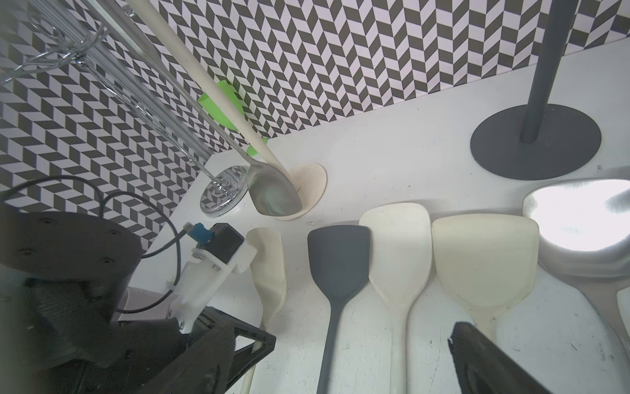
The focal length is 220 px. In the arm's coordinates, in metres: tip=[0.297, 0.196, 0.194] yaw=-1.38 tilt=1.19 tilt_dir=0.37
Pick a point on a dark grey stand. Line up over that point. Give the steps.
Dark grey stand: pixel (504, 151)
Where the gripper would land: (404, 369)
Gap right in the picture: about 0.182 m
Gap up in the picture: about 0.228 m
Picture right, in the arm's axes = (cos(yaw), sin(yaw)) = (cos(-1.38), sin(-1.38)) = (0.190, -0.982)
Picture up, in the arm's axes = (-sin(yaw), cos(yaw)) = (0.982, 0.190)
Move = gap right * picture right + gap up * picture up = 0.182 * (0.190, -0.982) + 0.228 * (0.982, 0.190) = (0.258, -0.135) m
New position = tip + move = (0.297, 0.196) + (0.258, -0.135) = (0.555, 0.061) m
Distance to move = sqrt(0.258^2 + (-0.135)^2) = 0.291 m
Lined up already (within 0.02 m)? 0.291 >= 0.02, so no
